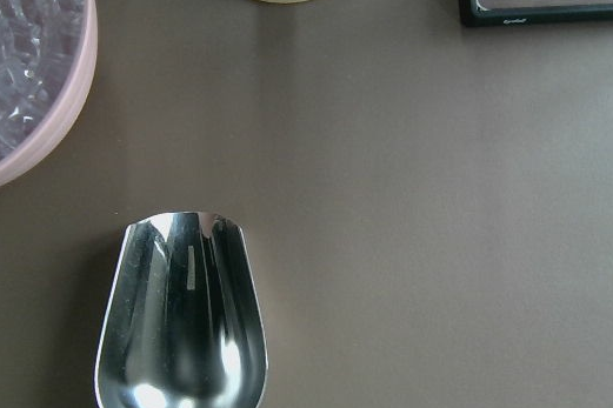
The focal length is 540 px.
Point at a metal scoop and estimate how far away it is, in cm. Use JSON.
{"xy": [180, 345], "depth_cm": 33.1}
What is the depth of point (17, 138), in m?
0.284
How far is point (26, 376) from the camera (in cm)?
34.6
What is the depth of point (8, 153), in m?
0.281
